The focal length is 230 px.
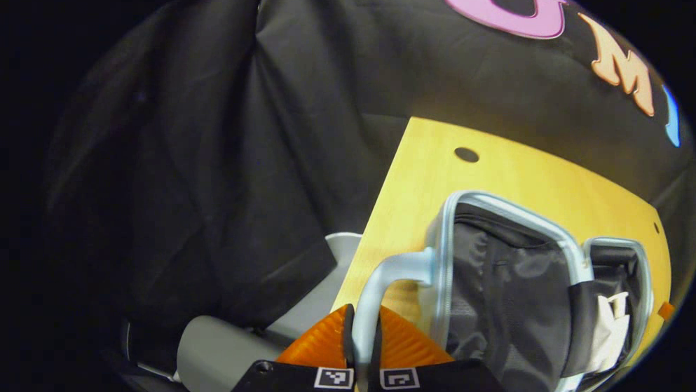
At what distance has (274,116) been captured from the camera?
1.804 feet

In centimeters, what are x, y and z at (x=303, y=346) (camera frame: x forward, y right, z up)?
(8.0, -2.2, -7.7)

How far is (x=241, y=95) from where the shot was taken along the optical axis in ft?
1.497

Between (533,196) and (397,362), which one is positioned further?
(533,196)

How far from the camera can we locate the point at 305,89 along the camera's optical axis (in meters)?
0.531

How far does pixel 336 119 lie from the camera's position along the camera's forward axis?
1.981 feet

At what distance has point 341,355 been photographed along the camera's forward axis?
0.242 feet

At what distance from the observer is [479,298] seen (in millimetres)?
197

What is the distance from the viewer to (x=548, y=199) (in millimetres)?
321

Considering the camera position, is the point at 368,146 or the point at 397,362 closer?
the point at 397,362

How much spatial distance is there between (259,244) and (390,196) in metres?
0.494

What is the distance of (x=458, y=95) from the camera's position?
1.430ft

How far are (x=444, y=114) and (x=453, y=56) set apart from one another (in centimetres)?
17.8

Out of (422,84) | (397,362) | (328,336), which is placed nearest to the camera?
(397,362)

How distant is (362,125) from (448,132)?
241 mm

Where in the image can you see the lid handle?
(385, 276)

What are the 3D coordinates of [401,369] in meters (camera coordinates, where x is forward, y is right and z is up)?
(0.055, 0.018, -0.070)

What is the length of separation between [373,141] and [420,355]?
2.074ft
